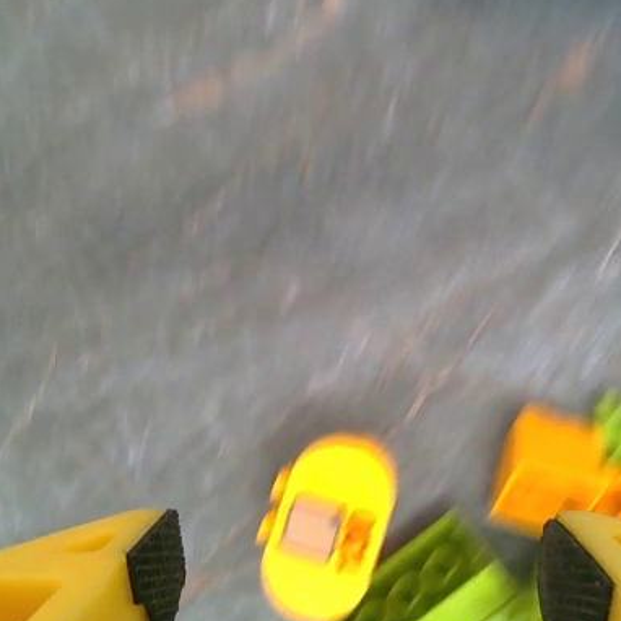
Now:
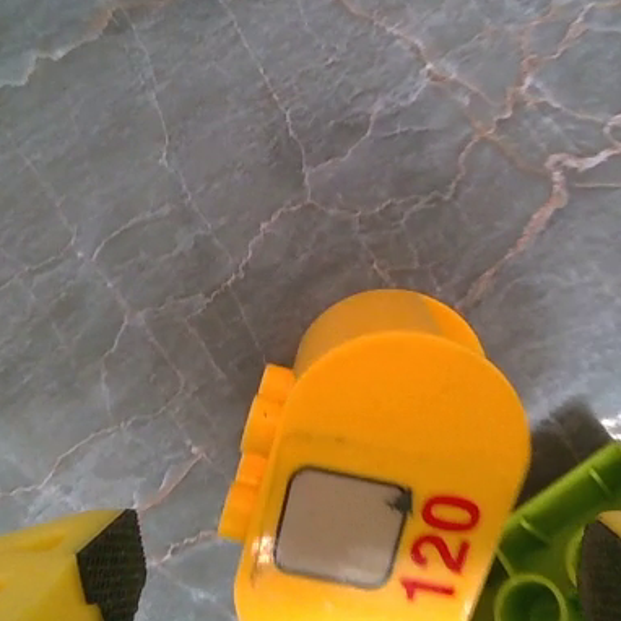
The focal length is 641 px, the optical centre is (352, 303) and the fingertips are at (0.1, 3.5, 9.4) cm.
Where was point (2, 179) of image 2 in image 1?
[179, 378]
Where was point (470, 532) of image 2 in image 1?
[371, 528]
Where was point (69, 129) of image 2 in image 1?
[212, 358]
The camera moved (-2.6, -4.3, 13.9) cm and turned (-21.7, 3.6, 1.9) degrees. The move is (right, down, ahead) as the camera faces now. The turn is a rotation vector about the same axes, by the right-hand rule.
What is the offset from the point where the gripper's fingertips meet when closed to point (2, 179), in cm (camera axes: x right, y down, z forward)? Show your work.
Match in image 1: (179, 378)
Lens distortion: small
Without the rotation = (179, 378) rotated by (21.7, -3.6, -1.9) degrees = (128, 137)
Shift in x = 128 - 2 = 126 px
Pixels from centre = 128 - 352 = -224 px
Depth = (focal length · move right - pixels from centre · move ahead) / shift = (641 · (-2.6) - (-224) · 13.9) / 126 = (-1666.6 - (-3113.6)) / 126 = 1447 / 126 = 11.5 cm
Right of the camera = (x - centre x) · depth / focal length = (2 - 352) · 11.5 / 641 = -6.3 cm
Down from the camera = (y - centre y) · depth / focal length = (179 - 303) · 11.5 / 641 = -2.2 cm
Offset = (right, down, depth) - fingertips = (-6.3, -2.2, 11.5) - (0.1, 3.5, 9.4) = (-6.4, -5.7, 2.1) cm
Between the fingers? no
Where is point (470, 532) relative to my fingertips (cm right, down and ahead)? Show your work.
Match in image 1: (371, 528)
Lens distortion: small
Without the rotation = (371, 528) rotated by (21.7, -3.6, -1.9) degrees = (333, 277)
Shift in y = 277 - 532 = -255 px
Pixels from centre = 277 - 303 = -26 px
Depth = (focal length · move down - pixels from centre · move ahead) / shift = (641 · (-4.3) - (-26) · 13.9) / (-255) = (-2756.3 - (-361.4)) / (-255) = -2394.9 / (-255) = 9.4 cm
Right of the camera = (x - centre x) · depth / focal length = (470 - 352) · 9.4 / 641 = 1.7 cm
Down from the camera = (y - centre y) · depth / focal length = (532 - 303) · 9.4 / 641 = 3.4 cm
Offset = (right, down, depth) - fingertips = (1.7, 3.4, 9.4) - (0.1, 3.5, 9.4) = (1.6, -0.1, 0.0) cm
Between the fingers? yes
